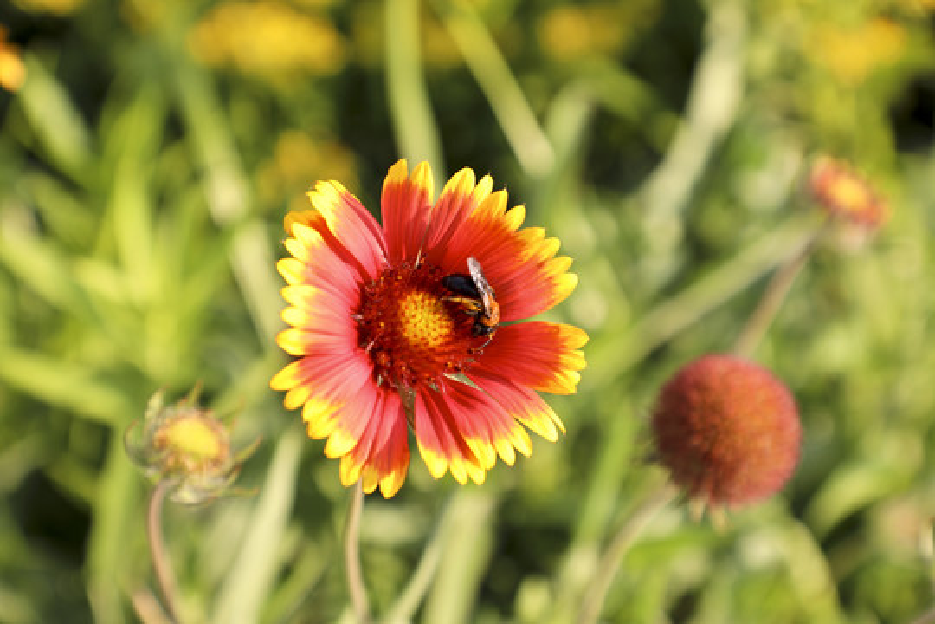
Distance from camera: which is greater, the flower stem at x=771, y=302 or the small yellow flower at x=186, y=449? Comparing the flower stem at x=771, y=302 with the small yellow flower at x=186, y=449, the object at greater depth is the flower stem.
Tell me the width of the spherical seed head at x=728, y=430 in the real world. To grasp the spherical seed head at x=728, y=430, the gripper must open about 1.1 in.
What's the grasp width for the small yellow flower at x=186, y=449? Edge to edge, the small yellow flower at x=186, y=449 spans 0.7 in.
